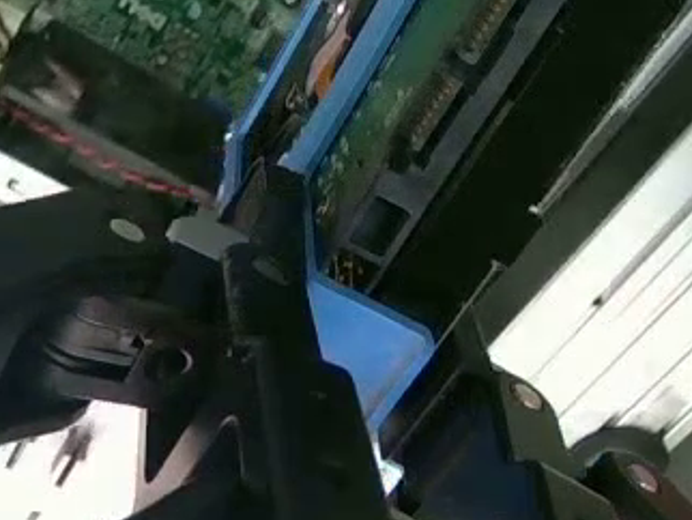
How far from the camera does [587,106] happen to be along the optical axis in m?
0.13

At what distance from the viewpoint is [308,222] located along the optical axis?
14.2 centimetres

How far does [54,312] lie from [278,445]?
0.116ft

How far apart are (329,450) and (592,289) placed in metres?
0.51

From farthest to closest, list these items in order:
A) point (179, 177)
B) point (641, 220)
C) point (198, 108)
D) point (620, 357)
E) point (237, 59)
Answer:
1. point (620, 357)
2. point (641, 220)
3. point (237, 59)
4. point (198, 108)
5. point (179, 177)

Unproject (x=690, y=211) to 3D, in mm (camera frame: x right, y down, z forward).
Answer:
(215, -30, 546)

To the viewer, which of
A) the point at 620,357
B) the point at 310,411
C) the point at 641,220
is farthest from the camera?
the point at 620,357

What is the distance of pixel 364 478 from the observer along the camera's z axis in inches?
3.37

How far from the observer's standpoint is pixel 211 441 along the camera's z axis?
0.320 ft

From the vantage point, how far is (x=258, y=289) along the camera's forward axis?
0.377ft

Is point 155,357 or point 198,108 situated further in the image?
point 198,108

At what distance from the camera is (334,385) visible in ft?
0.32

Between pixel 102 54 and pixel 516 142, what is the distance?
30.5 centimetres

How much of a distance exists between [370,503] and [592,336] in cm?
53.3

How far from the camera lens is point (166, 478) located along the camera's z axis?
0.10m

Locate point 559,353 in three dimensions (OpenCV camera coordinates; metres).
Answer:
(0.147, 0.065, 0.593)

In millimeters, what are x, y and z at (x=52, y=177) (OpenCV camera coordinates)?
(-111, -31, 317)

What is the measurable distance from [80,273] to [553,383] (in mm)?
540

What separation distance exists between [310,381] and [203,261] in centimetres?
3.1

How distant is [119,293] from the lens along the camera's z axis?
0.11 metres

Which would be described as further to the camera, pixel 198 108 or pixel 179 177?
pixel 198 108

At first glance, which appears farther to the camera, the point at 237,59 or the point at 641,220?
the point at 641,220

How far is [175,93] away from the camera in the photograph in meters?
0.41
